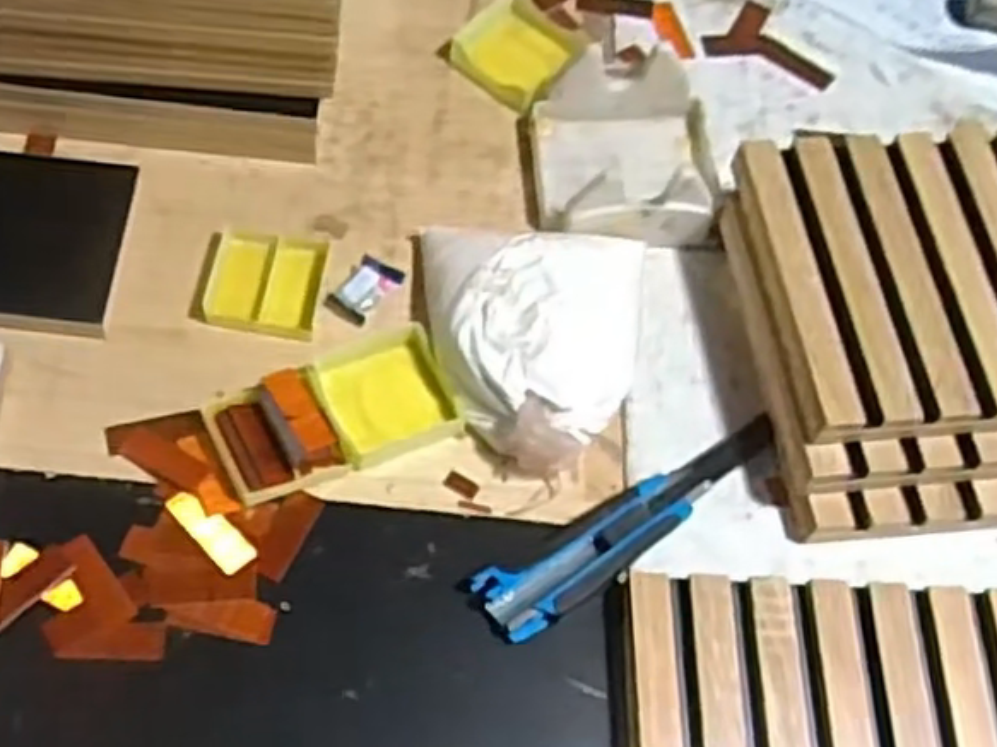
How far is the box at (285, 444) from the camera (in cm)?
59.1
